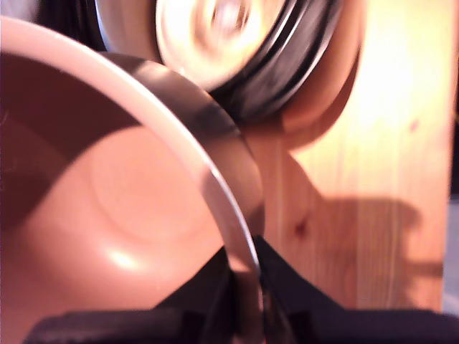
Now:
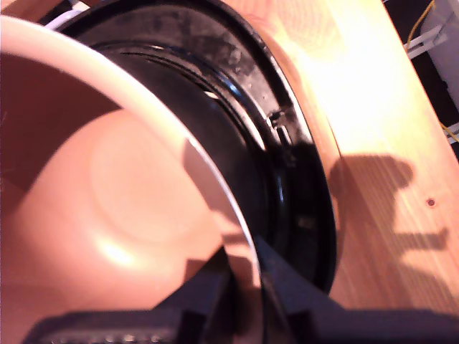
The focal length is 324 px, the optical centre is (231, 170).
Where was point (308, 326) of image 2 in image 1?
on the gripper
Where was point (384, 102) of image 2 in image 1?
[403, 44]
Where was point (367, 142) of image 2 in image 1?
[376, 74]
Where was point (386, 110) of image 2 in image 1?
[403, 50]
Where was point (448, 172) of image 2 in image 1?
[431, 119]
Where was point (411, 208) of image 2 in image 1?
[388, 140]
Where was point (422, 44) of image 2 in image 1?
out of view
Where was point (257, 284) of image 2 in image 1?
moved
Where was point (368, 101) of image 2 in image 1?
[391, 38]
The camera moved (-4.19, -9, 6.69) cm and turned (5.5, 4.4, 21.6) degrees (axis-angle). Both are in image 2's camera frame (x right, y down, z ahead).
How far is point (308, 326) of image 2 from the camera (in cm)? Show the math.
Match in image 1: it moves with the camera, so can't triangulate
Depth by eye ≈ 5.8 cm
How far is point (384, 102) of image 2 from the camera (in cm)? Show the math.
Match in image 1: (403, 44)
Lens distortion: small
Corrected for the turn = (403, 44) rotated by (-5.5, -4.4, -21.6) degrees = (319, 36)
Parallax in y = 36 - 102 = -66 px
Pixels from centre = 36 - 170 = -134 px
Depth = (focal length × move down - pixels from centre × move ahead) / parallax = (324 × (-9) - (-134) × 6.69) / (-66) = (-2916 - (-896.46)) / (-66) = -2019.54 / (-66) = 30.6 cm
